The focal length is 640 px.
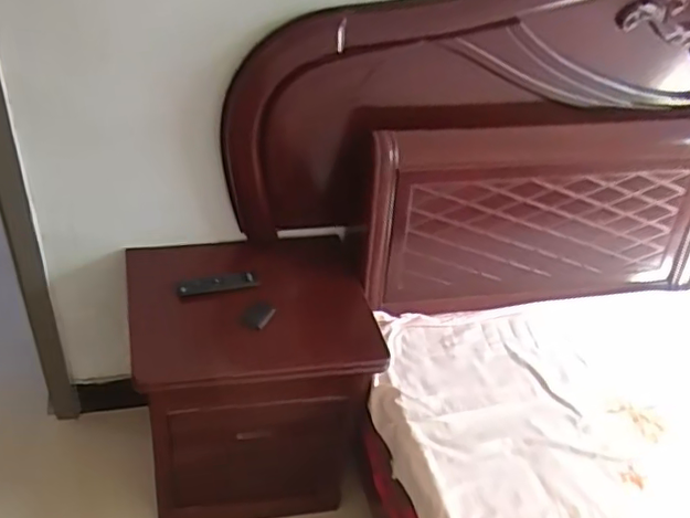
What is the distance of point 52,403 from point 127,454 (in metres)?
0.254

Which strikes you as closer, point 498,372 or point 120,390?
point 498,372

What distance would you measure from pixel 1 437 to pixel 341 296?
0.988 metres

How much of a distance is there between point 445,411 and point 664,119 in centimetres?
78.6

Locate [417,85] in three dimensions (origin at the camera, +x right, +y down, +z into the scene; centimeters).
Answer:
(12.9, -32.9, 135.7)

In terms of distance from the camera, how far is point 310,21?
1.185 meters

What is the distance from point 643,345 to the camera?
4.832ft

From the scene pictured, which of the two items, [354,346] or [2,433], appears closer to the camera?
[354,346]

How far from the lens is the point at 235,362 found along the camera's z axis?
113.3cm

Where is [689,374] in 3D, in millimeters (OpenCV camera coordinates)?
(690, 250, 1430)

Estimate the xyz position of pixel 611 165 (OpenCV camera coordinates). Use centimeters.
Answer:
(53.7, -18.1, 149.3)

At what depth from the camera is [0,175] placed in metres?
1.225

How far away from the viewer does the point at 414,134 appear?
4.430 feet

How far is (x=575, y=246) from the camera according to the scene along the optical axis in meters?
1.562

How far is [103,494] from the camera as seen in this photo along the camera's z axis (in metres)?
1.449

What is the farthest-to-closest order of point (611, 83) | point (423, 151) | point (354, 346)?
1. point (611, 83)
2. point (423, 151)
3. point (354, 346)

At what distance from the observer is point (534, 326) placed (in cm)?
147.6

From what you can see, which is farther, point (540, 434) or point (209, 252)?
point (209, 252)

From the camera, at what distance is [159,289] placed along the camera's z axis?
4.094ft

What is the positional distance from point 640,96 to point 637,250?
0.327 meters

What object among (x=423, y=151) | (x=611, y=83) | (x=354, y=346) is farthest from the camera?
(x=611, y=83)

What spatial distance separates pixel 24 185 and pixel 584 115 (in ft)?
3.760

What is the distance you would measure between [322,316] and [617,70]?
0.793m
